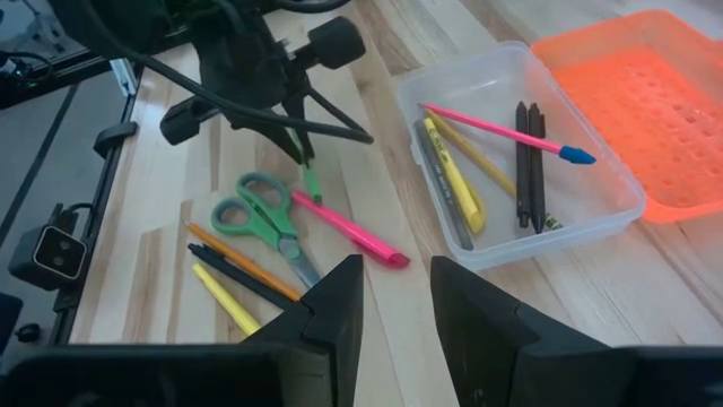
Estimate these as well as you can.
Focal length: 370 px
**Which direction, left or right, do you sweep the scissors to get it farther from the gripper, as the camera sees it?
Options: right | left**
left

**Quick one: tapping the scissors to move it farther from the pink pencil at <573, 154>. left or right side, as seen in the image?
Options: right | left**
right

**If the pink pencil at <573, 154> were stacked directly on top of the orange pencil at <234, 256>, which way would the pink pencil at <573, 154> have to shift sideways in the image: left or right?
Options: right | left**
left

